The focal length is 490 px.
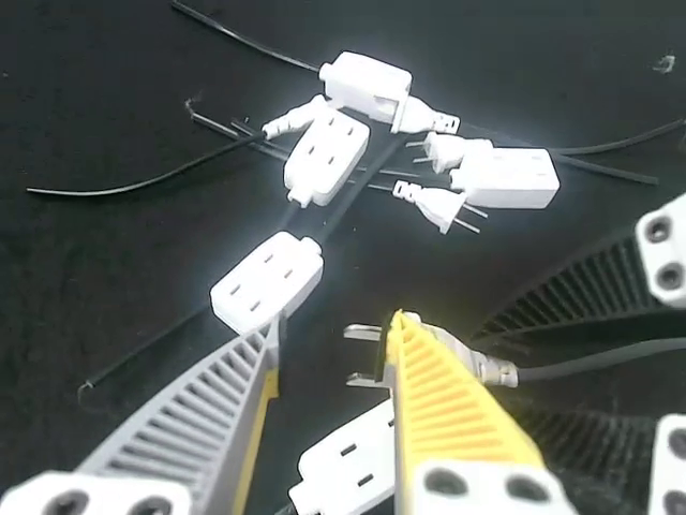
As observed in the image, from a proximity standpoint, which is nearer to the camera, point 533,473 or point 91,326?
point 533,473

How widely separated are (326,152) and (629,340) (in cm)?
17.1

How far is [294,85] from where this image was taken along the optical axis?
315 millimetres

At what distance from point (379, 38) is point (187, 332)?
0.252m

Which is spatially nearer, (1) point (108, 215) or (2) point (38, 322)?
(2) point (38, 322)

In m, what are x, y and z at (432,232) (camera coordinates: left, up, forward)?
(-0.056, 0.010, 0.265)

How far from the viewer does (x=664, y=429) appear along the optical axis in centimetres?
9.1

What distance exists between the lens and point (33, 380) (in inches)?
8.00

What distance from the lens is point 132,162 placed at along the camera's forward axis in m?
0.270

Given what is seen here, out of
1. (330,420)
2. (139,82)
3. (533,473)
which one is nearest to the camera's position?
(533,473)

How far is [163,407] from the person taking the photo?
0.090m

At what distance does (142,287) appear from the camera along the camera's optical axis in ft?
0.756

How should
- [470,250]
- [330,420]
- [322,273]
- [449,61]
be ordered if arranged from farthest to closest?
[449,61] > [470,250] > [322,273] > [330,420]

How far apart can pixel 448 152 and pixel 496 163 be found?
2.7 cm

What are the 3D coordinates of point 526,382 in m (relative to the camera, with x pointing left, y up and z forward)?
(-0.062, -0.042, 0.156)

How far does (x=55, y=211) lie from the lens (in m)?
0.248

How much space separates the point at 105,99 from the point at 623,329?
29.1 cm

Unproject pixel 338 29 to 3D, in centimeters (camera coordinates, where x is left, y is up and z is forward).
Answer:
(-0.6, 15.9, 35.4)

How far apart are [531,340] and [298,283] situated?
0.108 metres

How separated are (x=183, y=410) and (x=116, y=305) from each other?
154 mm

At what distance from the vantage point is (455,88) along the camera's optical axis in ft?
1.086

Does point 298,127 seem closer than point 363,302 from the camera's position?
No

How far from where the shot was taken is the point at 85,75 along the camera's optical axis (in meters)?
0.303
